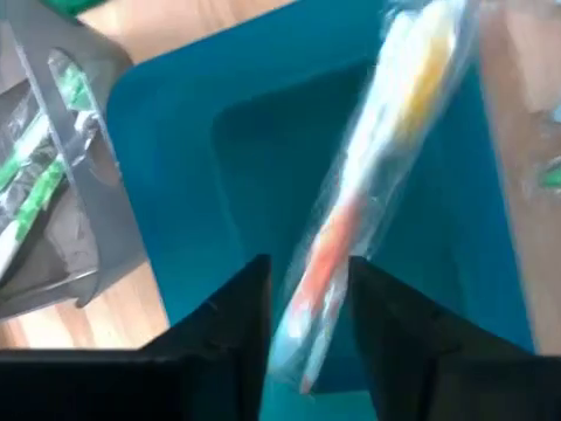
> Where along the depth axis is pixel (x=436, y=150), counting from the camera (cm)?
17.7cm
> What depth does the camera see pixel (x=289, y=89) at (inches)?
7.5in
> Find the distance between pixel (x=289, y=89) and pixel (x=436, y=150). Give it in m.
0.077m
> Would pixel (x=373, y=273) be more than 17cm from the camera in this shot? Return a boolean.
false
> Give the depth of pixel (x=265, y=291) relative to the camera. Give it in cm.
9.3cm
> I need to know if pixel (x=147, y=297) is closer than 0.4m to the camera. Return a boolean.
true
